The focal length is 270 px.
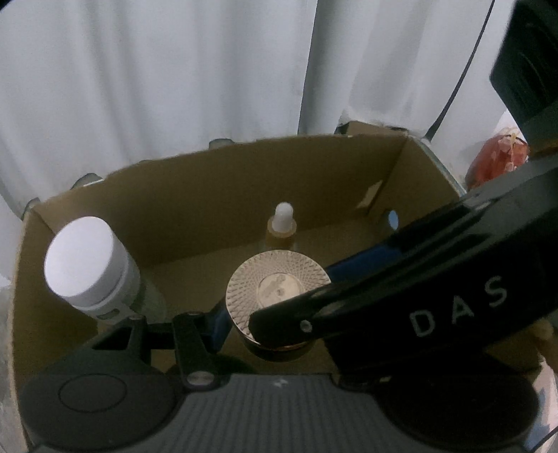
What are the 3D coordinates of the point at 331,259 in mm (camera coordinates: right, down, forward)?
(50, 31, 247)

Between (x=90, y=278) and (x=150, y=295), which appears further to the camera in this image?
(x=150, y=295)

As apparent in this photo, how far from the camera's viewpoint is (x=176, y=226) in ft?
0.646

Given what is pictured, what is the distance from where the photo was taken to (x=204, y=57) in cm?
65.9

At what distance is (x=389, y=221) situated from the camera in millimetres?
250

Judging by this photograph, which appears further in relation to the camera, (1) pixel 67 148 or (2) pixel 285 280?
(1) pixel 67 148

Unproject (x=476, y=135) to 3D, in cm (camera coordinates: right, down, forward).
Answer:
(94.0, -45.0, 94.6)

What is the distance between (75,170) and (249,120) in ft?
2.276

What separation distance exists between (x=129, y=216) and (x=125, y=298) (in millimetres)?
62

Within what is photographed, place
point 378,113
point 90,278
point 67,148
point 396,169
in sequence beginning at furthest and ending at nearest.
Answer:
point 378,113, point 67,148, point 396,169, point 90,278

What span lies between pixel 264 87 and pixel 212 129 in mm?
257

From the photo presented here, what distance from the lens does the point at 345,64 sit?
2.326 feet

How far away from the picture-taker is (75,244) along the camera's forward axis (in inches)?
4.45

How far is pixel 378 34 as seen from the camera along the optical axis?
69.4cm

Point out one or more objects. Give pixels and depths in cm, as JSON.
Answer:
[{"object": "open cardboard box", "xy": [206, 185], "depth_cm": 17.7}, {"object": "red bag", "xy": [498, 156], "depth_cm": 83.6}, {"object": "patterned gold lid", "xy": [277, 292], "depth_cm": 12.9}, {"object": "small green dropper bottle", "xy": [283, 224], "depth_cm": 16.0}, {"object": "white-capped bottle", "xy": [89, 267], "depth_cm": 10.9}]

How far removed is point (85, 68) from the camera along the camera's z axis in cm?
50.0

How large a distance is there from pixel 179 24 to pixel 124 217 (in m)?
0.697

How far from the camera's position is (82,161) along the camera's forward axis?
0.750m
